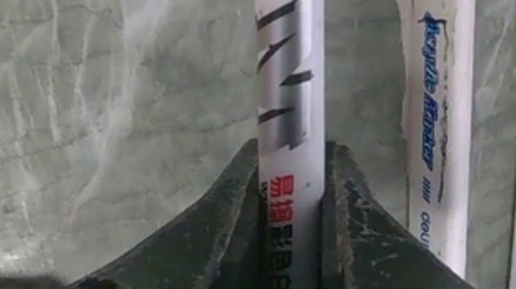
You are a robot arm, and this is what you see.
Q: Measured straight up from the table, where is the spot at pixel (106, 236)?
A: Around 0mm
